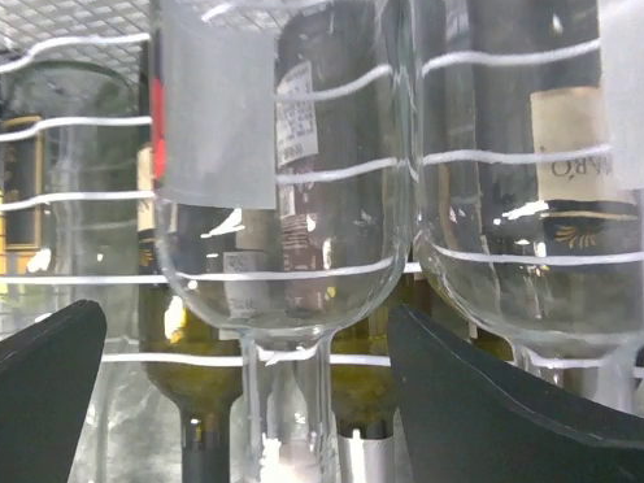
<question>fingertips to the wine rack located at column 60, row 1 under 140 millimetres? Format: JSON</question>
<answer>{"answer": false}</answer>
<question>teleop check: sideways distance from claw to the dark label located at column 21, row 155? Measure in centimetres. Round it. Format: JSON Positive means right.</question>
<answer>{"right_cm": -14}</answer>
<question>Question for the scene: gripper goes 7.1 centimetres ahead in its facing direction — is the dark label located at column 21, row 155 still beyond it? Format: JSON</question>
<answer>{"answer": true}</answer>
